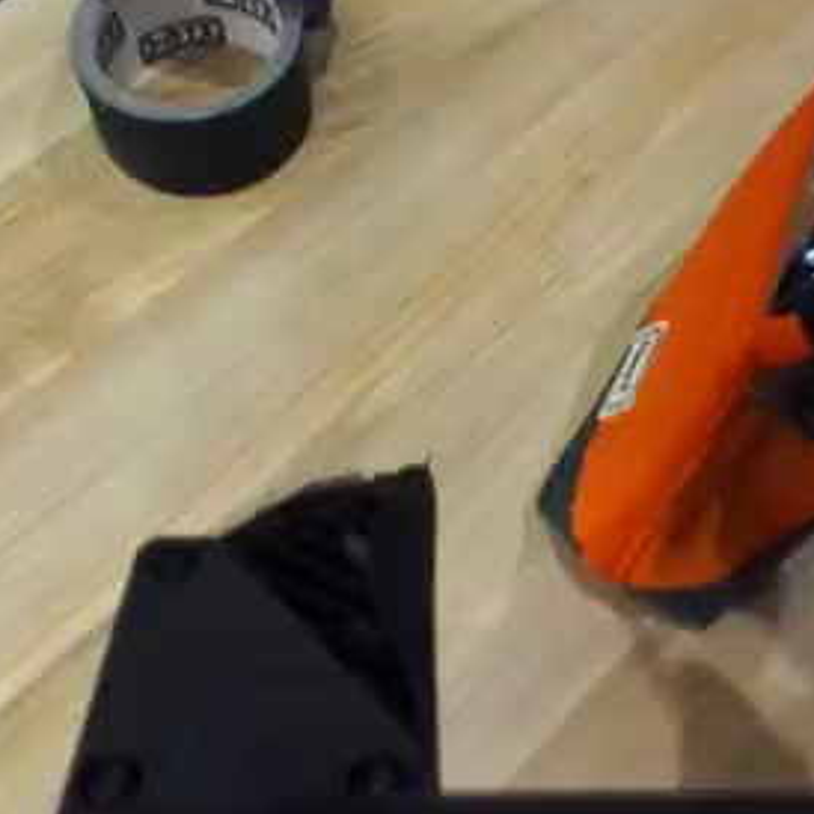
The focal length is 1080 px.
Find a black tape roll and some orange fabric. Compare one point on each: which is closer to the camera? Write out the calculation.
Black tape roll: pixel (170, 7), depth ≈ 47.0 cm
Orange fabric: pixel (705, 479), depth ≈ 33.2 cm
Compare the depths: 33.2 < 47.0
Closer: orange fabric
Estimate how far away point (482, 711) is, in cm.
36.9
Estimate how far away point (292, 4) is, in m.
0.435
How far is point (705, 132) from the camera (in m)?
0.478
